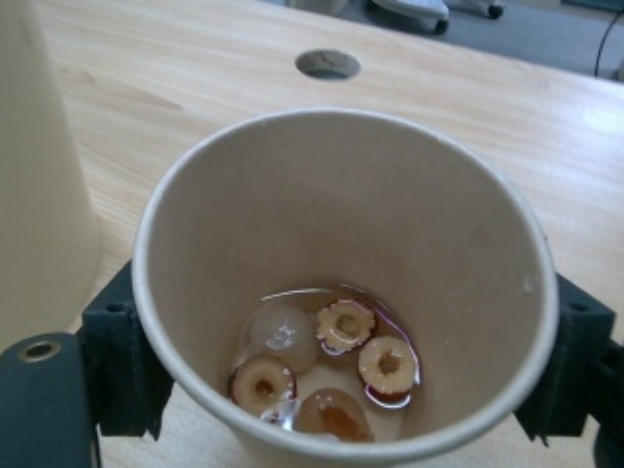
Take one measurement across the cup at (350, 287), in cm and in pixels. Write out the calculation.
Actual size ≈ 6.8 cm
Edge pixels: (135, 287), (554, 287)
Size in the image = 554 - 135 = 419 px
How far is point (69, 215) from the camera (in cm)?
15.7
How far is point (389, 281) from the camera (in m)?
0.133
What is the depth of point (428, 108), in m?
0.287
